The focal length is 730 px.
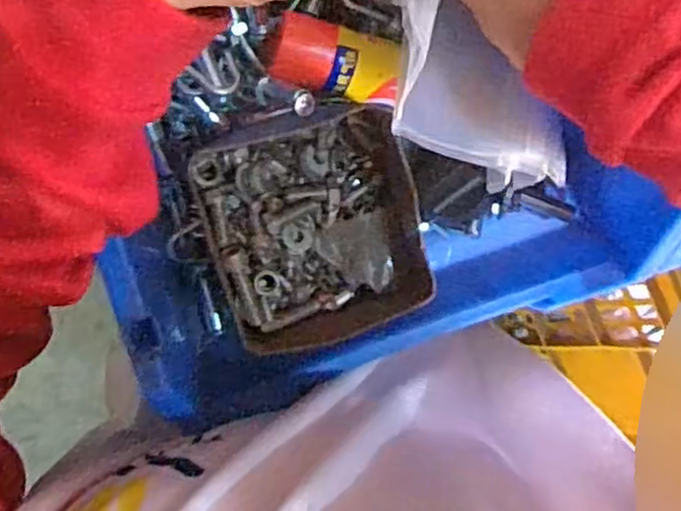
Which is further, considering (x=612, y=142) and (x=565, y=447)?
(x=565, y=447)

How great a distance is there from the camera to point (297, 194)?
415 mm

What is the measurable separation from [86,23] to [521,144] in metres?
0.232

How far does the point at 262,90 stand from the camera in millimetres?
402

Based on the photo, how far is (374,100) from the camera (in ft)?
1.366

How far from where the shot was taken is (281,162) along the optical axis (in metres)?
0.418

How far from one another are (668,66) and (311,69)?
186mm

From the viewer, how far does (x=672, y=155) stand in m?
0.310

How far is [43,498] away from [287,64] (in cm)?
25.1

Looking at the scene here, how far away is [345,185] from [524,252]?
12.6 centimetres

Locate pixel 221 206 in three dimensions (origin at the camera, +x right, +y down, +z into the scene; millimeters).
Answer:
(-66, -27, 402)

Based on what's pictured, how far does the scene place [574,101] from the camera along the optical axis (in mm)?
326

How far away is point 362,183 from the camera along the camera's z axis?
17.07 inches

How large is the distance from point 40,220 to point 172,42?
0.280 ft

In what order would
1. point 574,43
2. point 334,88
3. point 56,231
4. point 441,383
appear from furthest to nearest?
point 441,383, point 334,88, point 574,43, point 56,231

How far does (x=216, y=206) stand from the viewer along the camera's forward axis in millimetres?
400

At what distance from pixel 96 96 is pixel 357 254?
0.642 feet

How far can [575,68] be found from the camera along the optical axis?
0.319m

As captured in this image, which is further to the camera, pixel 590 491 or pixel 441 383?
pixel 441 383

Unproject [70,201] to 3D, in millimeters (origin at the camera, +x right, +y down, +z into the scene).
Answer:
(-105, -21, 280)

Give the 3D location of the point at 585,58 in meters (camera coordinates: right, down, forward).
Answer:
(0.105, -0.085, 0.314)

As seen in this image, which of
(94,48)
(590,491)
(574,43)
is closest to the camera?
(94,48)
